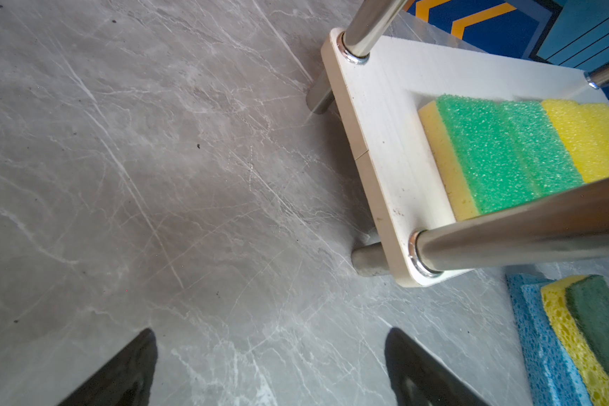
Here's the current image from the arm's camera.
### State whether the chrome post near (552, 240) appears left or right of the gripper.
right

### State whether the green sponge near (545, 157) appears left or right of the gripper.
right

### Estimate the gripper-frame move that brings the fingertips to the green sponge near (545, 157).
24.2 cm right, 3.1 cm up, 14.0 cm forward

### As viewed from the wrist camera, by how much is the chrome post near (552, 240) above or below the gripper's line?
3.2 cm up

